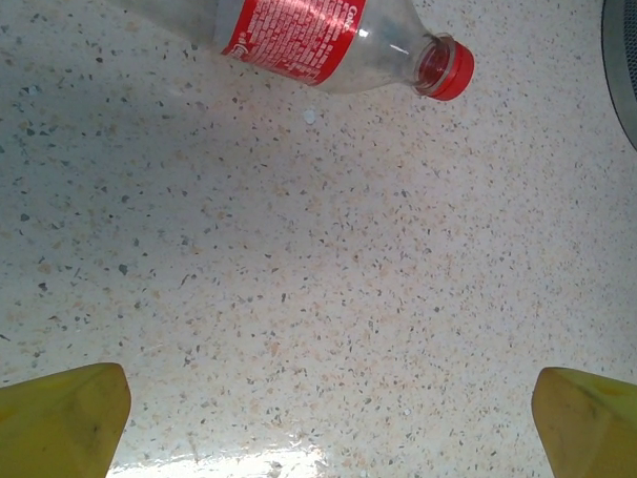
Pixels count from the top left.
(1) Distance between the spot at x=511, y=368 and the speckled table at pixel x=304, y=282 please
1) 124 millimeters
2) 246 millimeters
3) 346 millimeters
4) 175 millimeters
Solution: 4
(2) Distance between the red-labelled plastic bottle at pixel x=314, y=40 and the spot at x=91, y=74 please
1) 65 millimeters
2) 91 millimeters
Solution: 2
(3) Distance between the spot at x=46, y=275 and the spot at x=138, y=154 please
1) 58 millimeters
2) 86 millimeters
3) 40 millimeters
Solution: 1
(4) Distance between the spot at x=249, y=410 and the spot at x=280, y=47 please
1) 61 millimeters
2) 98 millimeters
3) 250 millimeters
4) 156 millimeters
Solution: 4
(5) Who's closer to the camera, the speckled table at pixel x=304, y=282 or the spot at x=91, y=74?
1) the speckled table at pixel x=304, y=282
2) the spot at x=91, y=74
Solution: 2
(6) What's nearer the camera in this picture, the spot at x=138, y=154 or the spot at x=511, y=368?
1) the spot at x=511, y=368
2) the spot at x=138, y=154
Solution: 2
